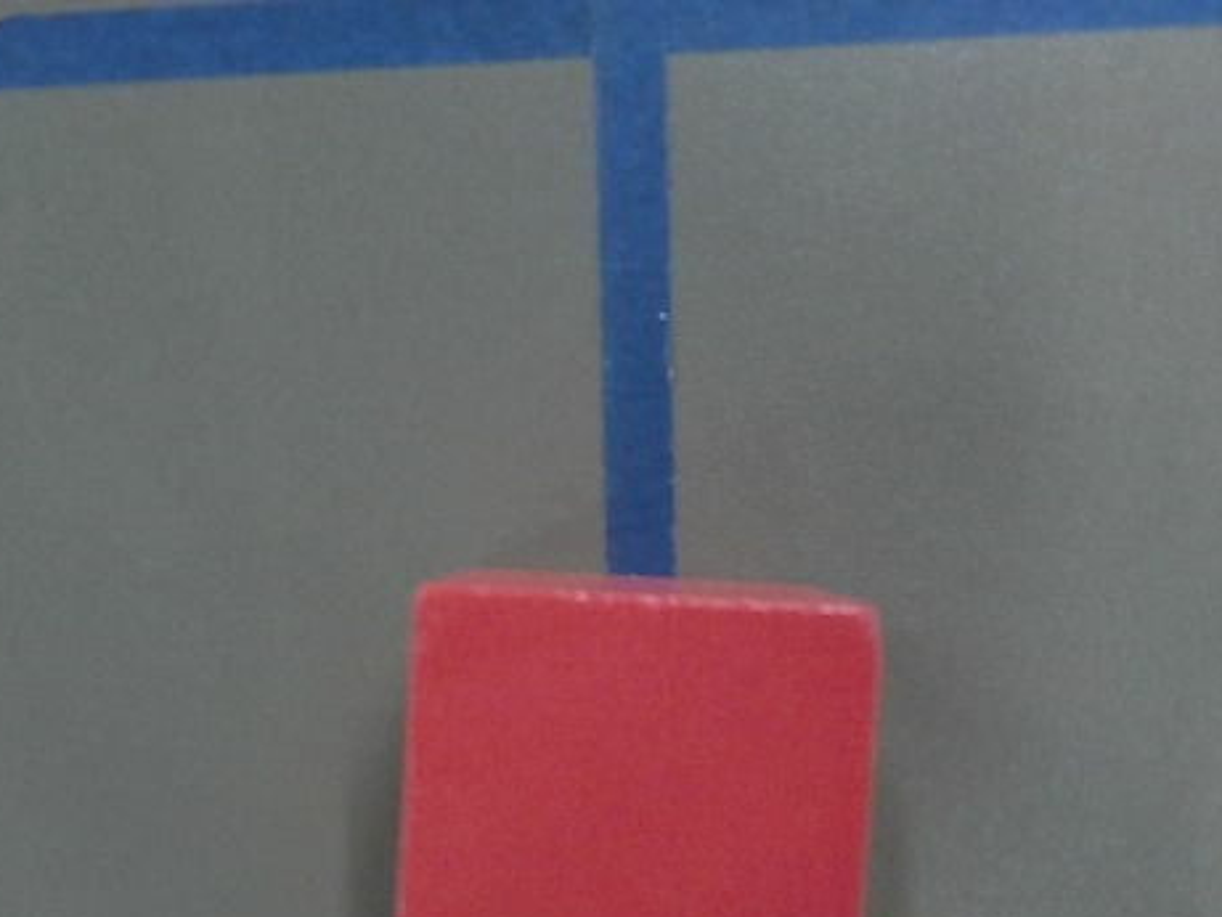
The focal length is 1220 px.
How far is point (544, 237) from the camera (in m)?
0.172
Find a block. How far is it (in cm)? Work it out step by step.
Pixel: (640, 801)
Edge pixels: (405, 808), (865, 838)
Span in pixels = √((865 - 405)² + (838 - 808)²) = 461 px
Real span ≈ 4.8 cm
Distance = focal length · real span / span in pixels = 1220 · 4.8 / 461 = 12.7 cm
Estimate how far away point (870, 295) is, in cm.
17.0
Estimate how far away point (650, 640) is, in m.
0.126
